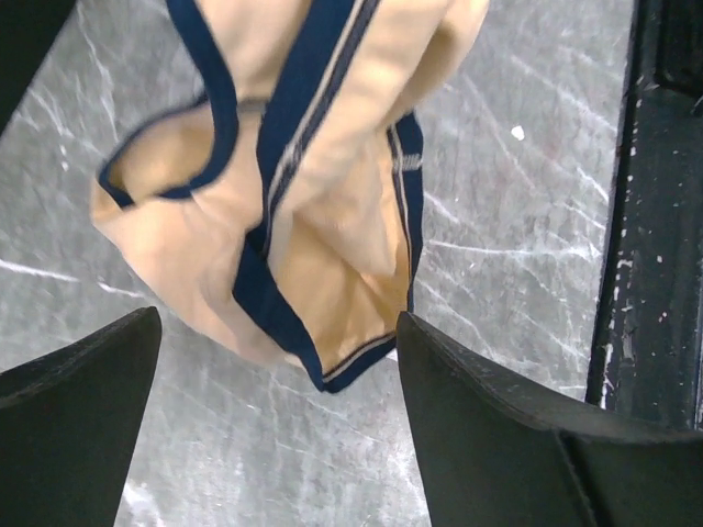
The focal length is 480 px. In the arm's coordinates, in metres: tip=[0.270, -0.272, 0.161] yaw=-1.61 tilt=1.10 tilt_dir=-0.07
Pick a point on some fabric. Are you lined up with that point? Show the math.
Fabric: at (296, 180)
Spot straight below the gripper: (275, 330)
Gap right in the image ≈ 0.004 m
Gap up in the image ≈ 0.034 m
Image right, in the arm's axes = (cos(yaw), sin(yaw)) = (cos(-1.61), sin(-1.61)) = (-0.039, -0.999)
Image up, in the arm's axes = (-sin(yaw), cos(yaw)) = (0.999, -0.039)
Move = gap right × image right + gap up × image up = 0.004 × (-0.039, -0.999) + 0.034 × (0.999, -0.039) = (0.034, -0.005) m
Goal = tip + move = (0.270, -0.272) + (0.034, -0.005) = (0.304, -0.277) m
Distance to move = √(0.034² + (-0.005)²) = 0.034 m
Lined up (within 0.02 m)? 0.034 ≥ 0.02, so no
